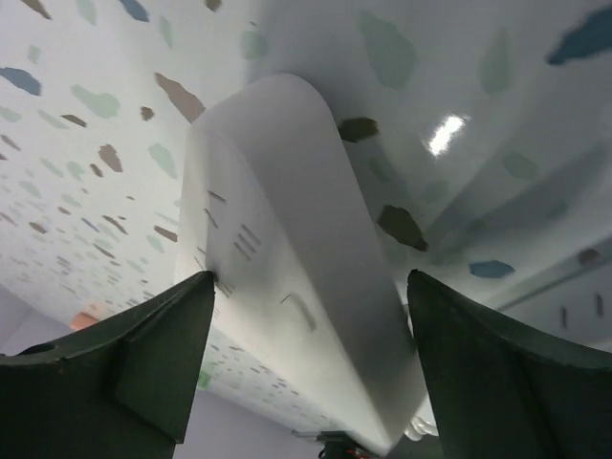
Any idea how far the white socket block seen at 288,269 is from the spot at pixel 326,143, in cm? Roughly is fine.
4 cm
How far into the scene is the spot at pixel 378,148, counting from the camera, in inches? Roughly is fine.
4 in
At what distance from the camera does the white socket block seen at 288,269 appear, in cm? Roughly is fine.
11 cm
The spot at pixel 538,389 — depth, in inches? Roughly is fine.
3 in
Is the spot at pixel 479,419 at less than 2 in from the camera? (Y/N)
N
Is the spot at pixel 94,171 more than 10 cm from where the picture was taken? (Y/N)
Y
